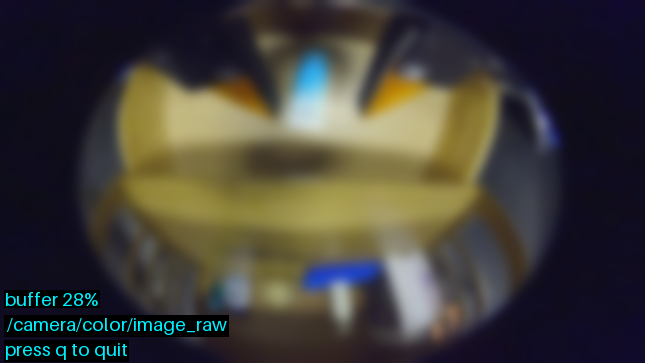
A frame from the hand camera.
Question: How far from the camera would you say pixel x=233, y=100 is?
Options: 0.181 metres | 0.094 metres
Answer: 0.094 metres

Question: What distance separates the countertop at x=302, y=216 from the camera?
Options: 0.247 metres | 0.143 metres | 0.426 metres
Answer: 0.143 metres

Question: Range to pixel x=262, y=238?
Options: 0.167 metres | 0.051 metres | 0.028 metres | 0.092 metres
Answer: 0.167 metres

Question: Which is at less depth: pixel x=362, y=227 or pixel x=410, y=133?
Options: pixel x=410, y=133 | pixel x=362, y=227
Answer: pixel x=362, y=227

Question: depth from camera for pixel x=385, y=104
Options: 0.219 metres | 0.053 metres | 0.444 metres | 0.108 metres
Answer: 0.108 metres

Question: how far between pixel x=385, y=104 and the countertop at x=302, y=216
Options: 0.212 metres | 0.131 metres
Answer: 0.131 metres

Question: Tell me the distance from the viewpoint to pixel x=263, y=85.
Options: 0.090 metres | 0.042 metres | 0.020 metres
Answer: 0.090 metres

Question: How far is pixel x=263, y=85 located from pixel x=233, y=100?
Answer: 0.026 metres.

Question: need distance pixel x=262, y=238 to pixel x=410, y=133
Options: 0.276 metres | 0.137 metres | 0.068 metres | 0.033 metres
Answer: 0.276 metres

